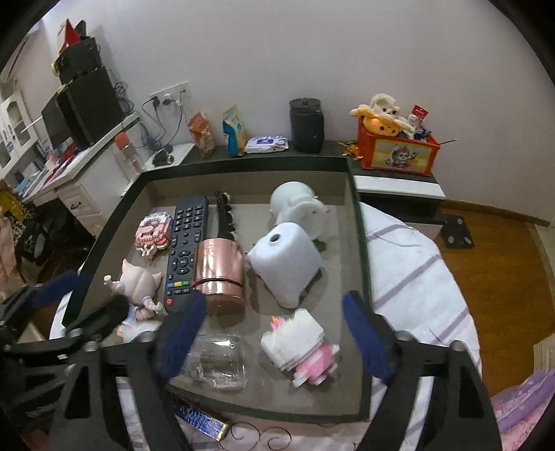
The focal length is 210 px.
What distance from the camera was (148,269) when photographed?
0.213 meters

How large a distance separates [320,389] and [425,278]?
0.465 ft

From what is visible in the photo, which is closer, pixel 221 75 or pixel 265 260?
pixel 265 260

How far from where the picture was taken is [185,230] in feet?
0.732

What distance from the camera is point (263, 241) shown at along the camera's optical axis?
158 mm

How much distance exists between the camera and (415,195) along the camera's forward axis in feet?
2.236

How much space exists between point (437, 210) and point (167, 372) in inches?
41.06

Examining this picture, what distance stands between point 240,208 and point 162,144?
1098 millimetres

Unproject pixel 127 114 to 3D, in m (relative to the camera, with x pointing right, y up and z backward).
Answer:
(-0.821, 0.632, -0.855)

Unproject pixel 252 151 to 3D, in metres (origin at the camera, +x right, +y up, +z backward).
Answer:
(-0.113, 0.336, -0.928)

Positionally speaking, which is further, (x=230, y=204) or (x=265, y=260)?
(x=230, y=204)

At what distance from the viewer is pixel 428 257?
0.185 m

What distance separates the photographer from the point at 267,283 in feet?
0.525

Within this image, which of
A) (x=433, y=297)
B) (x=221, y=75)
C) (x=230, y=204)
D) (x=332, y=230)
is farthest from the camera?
(x=221, y=75)

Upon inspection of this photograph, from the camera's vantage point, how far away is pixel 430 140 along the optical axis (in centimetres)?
66.4

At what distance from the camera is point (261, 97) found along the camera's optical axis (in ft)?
2.751

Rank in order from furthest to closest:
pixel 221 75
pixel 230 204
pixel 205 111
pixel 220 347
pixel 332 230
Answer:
pixel 205 111, pixel 221 75, pixel 230 204, pixel 332 230, pixel 220 347

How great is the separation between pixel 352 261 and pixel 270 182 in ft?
0.427

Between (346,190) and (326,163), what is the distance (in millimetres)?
37

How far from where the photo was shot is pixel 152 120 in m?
0.921

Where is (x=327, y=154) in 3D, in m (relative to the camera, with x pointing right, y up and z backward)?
(0.213, 0.306, -0.872)

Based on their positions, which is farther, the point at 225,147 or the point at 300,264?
the point at 225,147

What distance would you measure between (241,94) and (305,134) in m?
0.356
